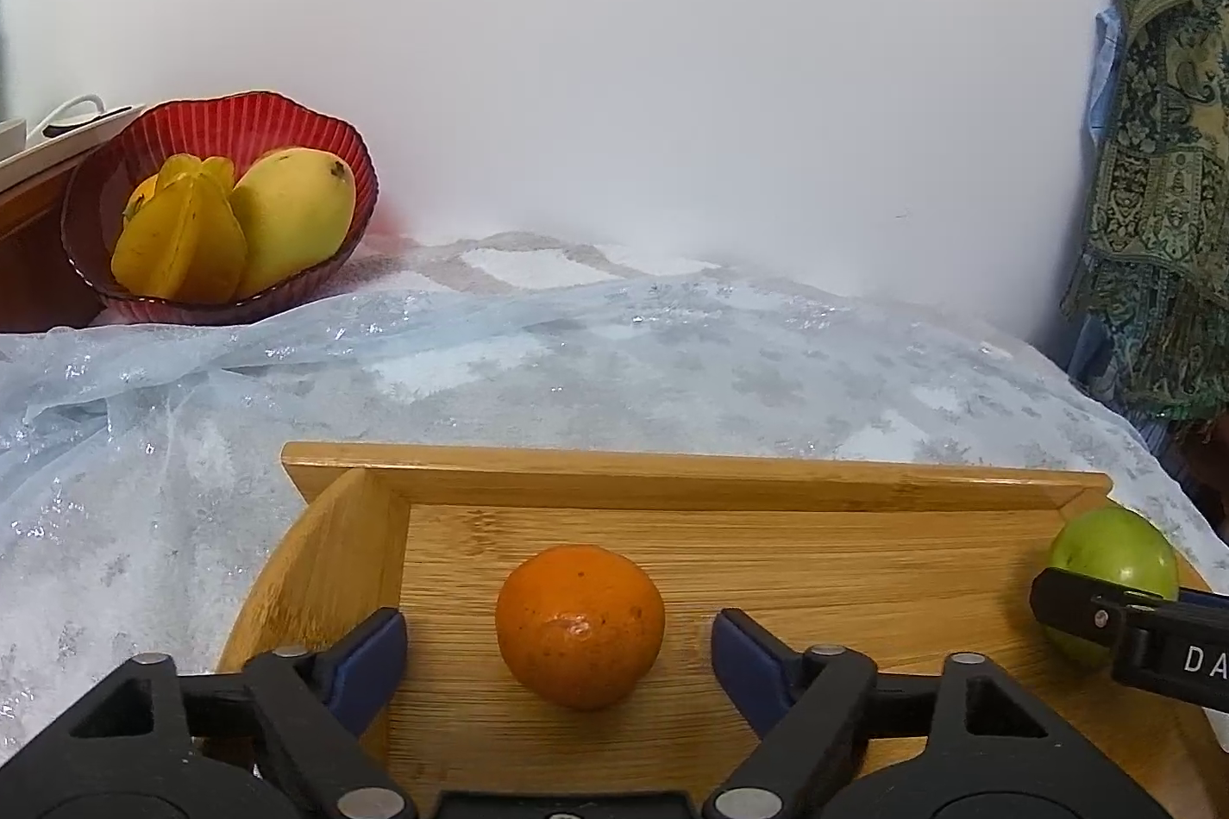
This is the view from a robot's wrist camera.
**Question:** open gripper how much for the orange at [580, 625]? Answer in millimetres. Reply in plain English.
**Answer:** A grasp on the orange at [580, 625] requires a jaw opening of about 41 millimetres.

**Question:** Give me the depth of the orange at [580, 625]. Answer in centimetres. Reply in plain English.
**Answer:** The camera sees the orange at [580, 625] at a depth of 14.1 centimetres.

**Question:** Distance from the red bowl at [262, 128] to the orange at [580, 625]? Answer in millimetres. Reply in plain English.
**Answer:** The estimated distance from the red bowl at [262, 128] to the orange at [580, 625] is 433 millimetres.

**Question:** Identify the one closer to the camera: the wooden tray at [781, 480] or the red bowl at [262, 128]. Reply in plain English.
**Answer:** Of the wooden tray at [781, 480] and the red bowl at [262, 128], nearest the camera position is the wooden tray.

